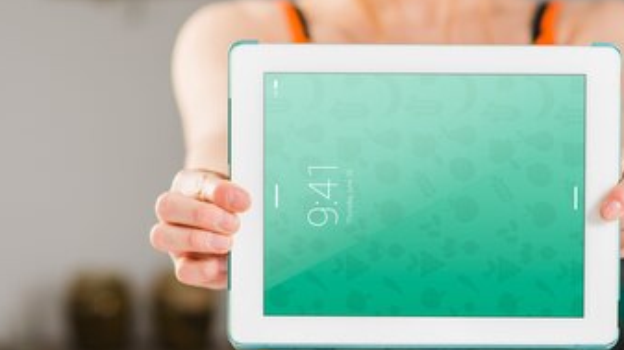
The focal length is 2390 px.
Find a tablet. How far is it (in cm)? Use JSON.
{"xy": [424, 195], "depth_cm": 170.7}
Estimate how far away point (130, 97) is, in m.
3.587
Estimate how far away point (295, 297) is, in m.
1.713
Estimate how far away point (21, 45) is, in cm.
358.2
